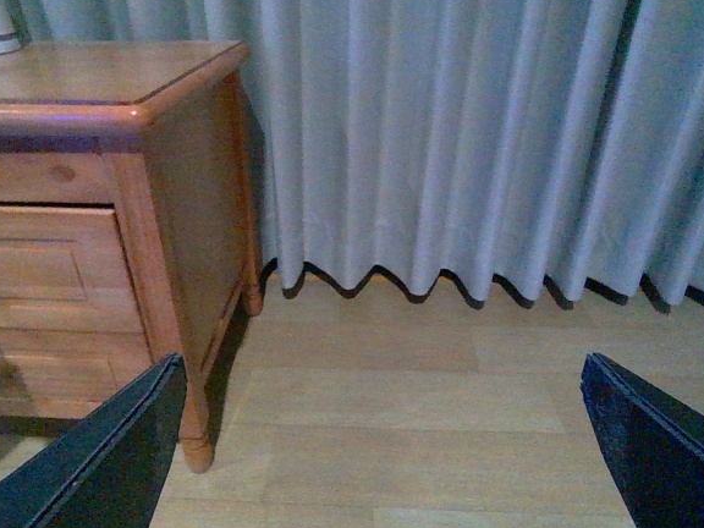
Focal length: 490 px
> Tell me how far into the scene point <694, 468> sits, measured from the camera.
74 mm.
> Tell me how far into the scene point <119, 26> sits, measured from the camera.
776 mm.
> Tell me how far into the scene point <501, 95> sits, measured from the camera.
820 mm.
> Tell me how far into the scene point <656, 212> sits, measured from the camera.
894 mm.
> Tell me how far into the scene point <436, 70> sits, measured from the camera.
791 mm.
> Tell me how far into the scene point <425, 304> sits, measured from the camera.
1022 mm.
> how far away is point <649, 487> from the camera in this shot
84 mm.
